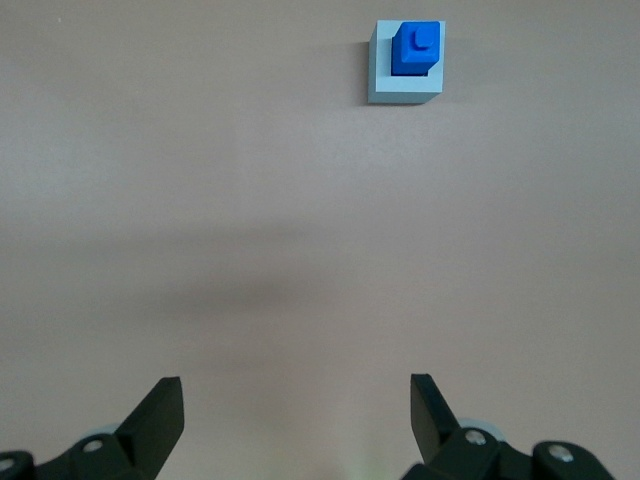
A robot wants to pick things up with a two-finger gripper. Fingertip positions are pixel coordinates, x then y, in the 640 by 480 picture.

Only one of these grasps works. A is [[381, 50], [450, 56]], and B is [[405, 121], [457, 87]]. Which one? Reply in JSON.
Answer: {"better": "A", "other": "slips"}

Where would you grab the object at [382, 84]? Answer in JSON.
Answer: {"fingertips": [[398, 17], [446, 65]]}

